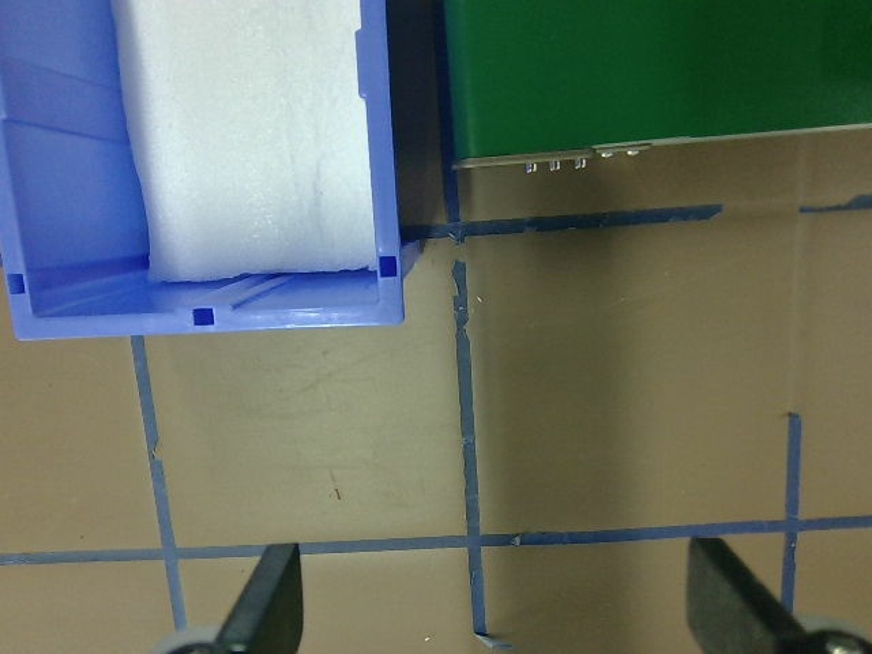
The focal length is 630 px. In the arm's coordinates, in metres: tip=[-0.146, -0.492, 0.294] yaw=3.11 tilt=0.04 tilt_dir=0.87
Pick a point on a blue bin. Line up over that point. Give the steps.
Blue bin: pixel (74, 228)
Where the gripper would land: (470, 347)
Offset right in the image ≈ -0.223 m
Offset up in the image ≈ 0.090 m
Image right, in the arm's axes = (cos(yaw), sin(yaw)) = (cos(3.11), sin(3.11)) = (-1.000, 0.032)
Image up, in the arm's axes = (-sin(yaw), cos(yaw)) = (-0.032, -1.000)
Move = offset right · image right + offset up · image up = -0.223 · (-1.000, 0.032) + 0.090 · (-0.032, -1.000) = (0.220, -0.097) m
Target = tip + move = (-0.146, -0.492) + (0.220, -0.097) = (0.074, -0.589) m
Distance to move = √(0.220² + (-0.097)²) = 0.240 m
Lined up before moving (within 0.02 m)? 0.240 ≥ 0.02, so no
